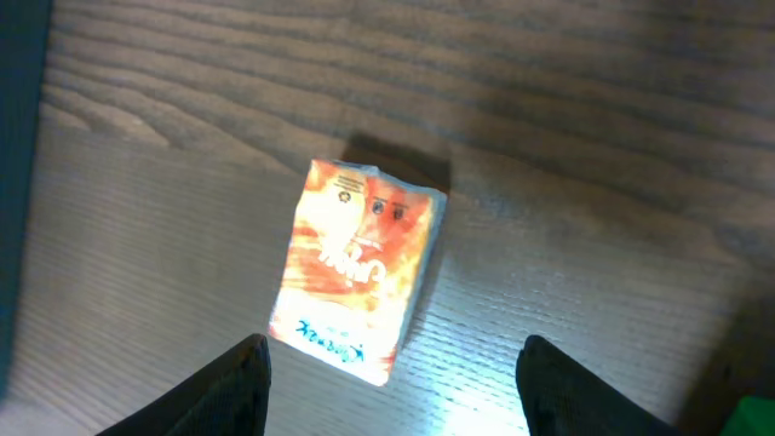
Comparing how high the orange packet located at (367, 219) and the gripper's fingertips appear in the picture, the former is higher.
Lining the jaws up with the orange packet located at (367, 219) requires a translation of 0.7 cm to the left and 1.0 cm up.
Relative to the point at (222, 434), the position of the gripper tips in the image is higher.
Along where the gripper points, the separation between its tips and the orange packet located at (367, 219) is 5.4 cm.
